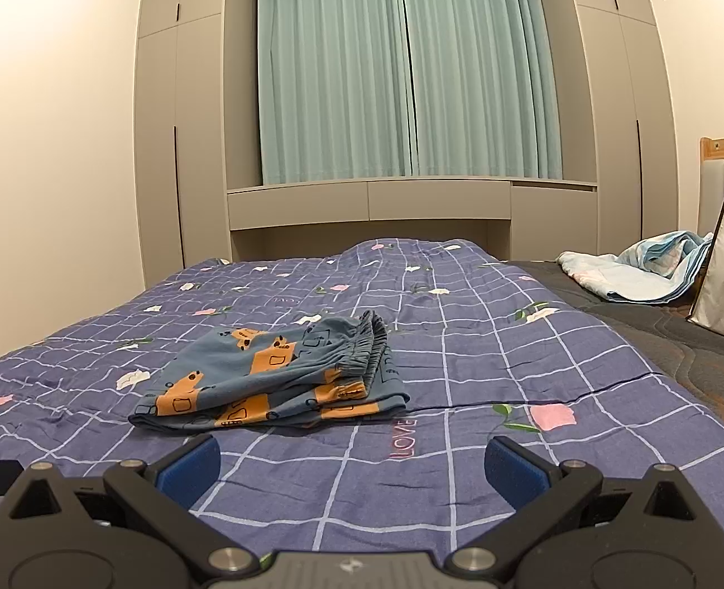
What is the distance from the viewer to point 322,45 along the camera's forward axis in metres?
2.202

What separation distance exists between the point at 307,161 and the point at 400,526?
2372 millimetres

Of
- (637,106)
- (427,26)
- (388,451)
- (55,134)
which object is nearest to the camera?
(388,451)

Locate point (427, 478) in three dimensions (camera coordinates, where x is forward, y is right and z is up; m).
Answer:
(0.223, 0.039, -0.106)

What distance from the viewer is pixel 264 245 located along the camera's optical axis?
7.002 ft

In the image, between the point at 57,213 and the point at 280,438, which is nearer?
the point at 280,438

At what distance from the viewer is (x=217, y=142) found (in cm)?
190.5

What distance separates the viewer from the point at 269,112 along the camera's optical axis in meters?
2.301

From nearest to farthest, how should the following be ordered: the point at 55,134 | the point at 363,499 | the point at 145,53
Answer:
the point at 363,499, the point at 55,134, the point at 145,53

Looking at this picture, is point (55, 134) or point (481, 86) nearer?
point (55, 134)

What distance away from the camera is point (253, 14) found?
218.1cm

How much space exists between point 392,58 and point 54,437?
2472 mm

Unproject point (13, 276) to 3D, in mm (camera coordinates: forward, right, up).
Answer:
(1177, -1334, 115)

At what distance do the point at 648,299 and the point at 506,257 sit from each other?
3.825 ft

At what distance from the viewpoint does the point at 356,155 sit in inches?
91.25

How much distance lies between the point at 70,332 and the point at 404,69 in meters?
2.221

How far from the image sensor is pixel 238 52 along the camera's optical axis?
2017 mm

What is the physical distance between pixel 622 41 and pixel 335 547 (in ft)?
8.224

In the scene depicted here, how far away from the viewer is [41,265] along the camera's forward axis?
4.366ft

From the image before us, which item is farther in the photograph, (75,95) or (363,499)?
(75,95)

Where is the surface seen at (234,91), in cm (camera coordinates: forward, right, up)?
(199.6, -67.6, 112.3)

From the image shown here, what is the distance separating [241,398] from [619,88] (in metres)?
2.280

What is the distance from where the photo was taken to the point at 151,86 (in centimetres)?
187.1
